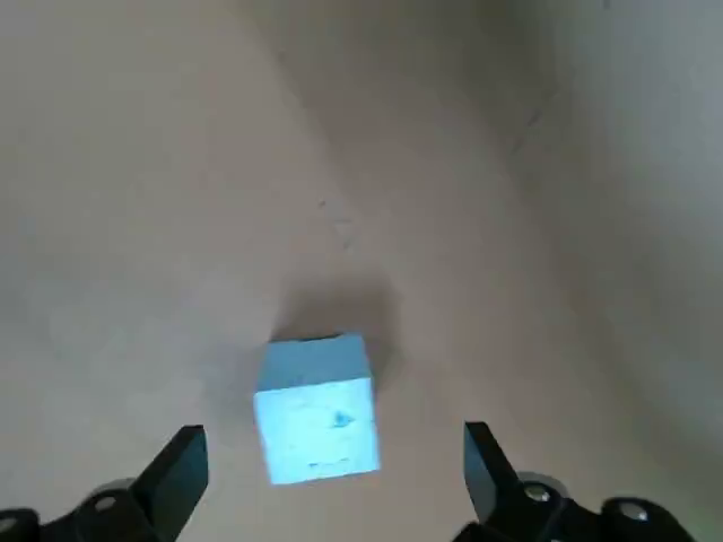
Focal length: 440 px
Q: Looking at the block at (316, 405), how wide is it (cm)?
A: 6.3cm.
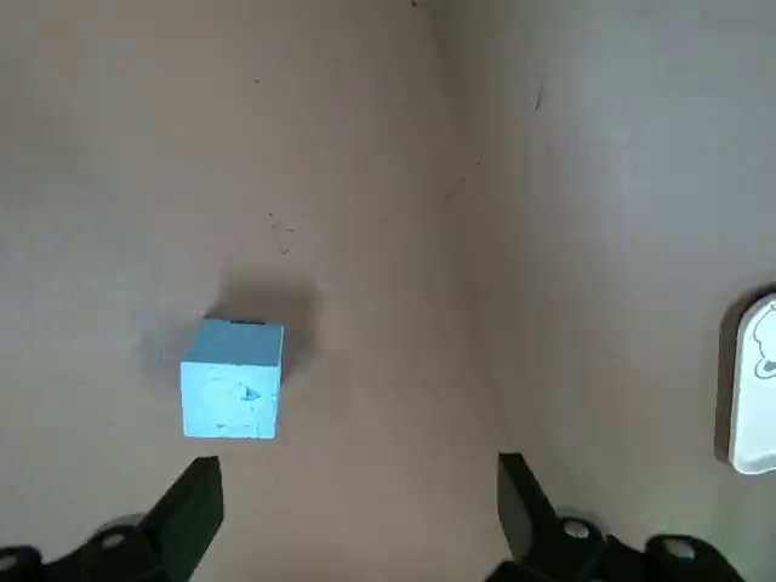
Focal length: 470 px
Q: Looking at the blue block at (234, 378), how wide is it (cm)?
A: 6.4cm.
